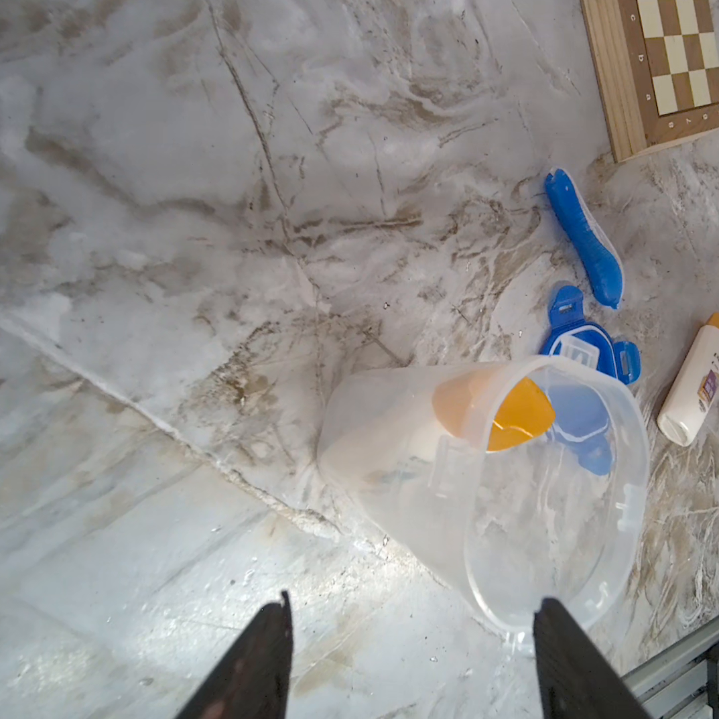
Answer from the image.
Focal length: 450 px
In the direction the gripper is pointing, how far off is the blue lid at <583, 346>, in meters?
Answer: approximately 0.243 meters
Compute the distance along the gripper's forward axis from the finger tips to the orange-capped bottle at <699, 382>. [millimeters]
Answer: approximately 275 millimeters
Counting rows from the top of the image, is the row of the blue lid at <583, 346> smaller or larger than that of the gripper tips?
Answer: smaller
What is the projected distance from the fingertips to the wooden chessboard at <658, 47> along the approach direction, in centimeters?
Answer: approximately 34.0 centimeters
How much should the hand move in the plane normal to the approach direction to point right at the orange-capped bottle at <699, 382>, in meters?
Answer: 0.241 meters right, then 0.095 meters down
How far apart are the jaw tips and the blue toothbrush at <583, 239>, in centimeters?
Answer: approximately 29.3 centimeters
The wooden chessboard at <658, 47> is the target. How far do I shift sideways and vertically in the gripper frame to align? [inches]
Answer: 7.1 inches right, then 5.4 inches up
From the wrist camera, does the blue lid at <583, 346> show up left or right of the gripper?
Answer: right
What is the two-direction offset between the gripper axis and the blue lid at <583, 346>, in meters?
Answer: 0.123 meters right, then 0.049 meters down
